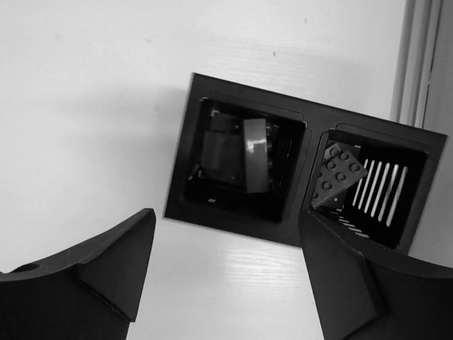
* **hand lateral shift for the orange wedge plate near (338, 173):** 11.0 cm to the right
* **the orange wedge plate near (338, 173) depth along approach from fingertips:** 9.8 cm
